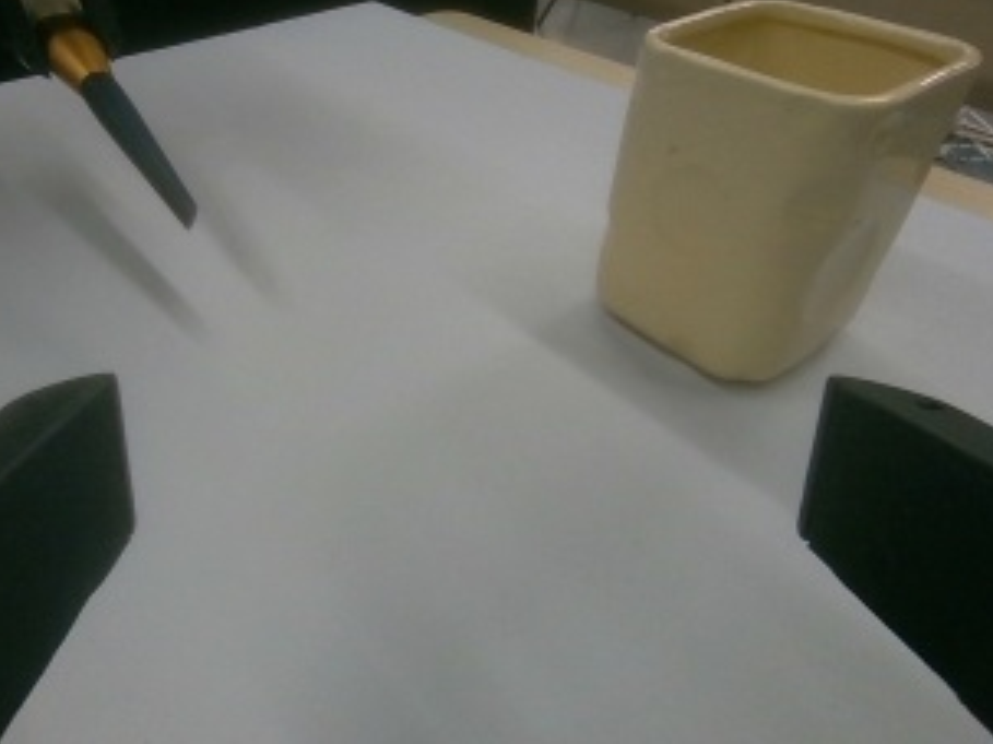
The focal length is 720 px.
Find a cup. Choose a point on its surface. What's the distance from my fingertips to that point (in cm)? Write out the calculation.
Where the fingertips would meet: at (452, 392), depth ≈ 11.2 cm
Cup: at (778, 188), depth ≈ 20.9 cm
Ahead = object depth − fingertip depth = 20.9 − 11.2 = 9.7 cm
Right of the fingertips ≈ 10.4 cm
Down from the fingertips ≈ -5.4 cm
Distance = √(ahead² + right² + down²) = √(9.7² + 10.4² + (-5.4)²) = 15.2 cm
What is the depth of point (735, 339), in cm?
24.6
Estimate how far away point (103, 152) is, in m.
0.418
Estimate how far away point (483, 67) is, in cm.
52.2
